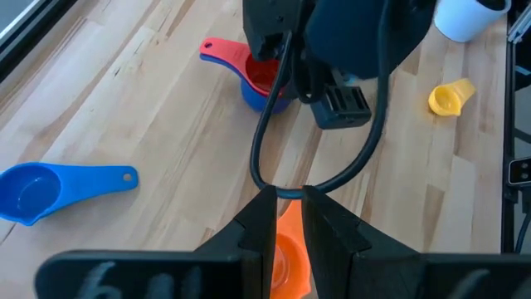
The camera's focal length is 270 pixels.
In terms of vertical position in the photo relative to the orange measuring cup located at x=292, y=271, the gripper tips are further up.
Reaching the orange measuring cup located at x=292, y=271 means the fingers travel 0.7 inches to the right, 7.0 inches down and 5.7 inches forward.
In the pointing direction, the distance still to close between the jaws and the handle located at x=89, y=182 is 6.7 inches.
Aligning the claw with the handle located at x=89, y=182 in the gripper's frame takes 8.2 inches to the left and 3.0 inches down.
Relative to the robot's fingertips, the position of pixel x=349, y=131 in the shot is higher.
